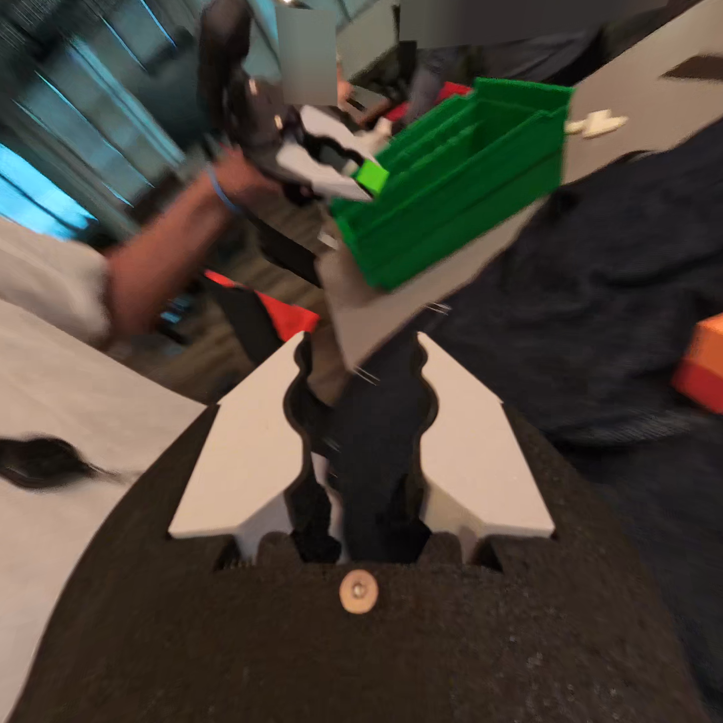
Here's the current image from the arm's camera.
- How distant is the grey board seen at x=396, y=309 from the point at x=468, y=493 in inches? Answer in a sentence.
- The real-world distance between the point at x=468, y=493 and the grey board seen at x=396, y=309 is approximately 15.2 inches.
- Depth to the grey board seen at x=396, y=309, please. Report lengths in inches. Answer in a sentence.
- The picture puts the grey board seen at x=396, y=309 at a depth of 17.3 inches.
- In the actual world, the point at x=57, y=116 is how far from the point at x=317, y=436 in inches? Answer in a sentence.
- In the real scene, the point at x=57, y=116 and the point at x=317, y=436 are separated by 248.5 inches, point to point.
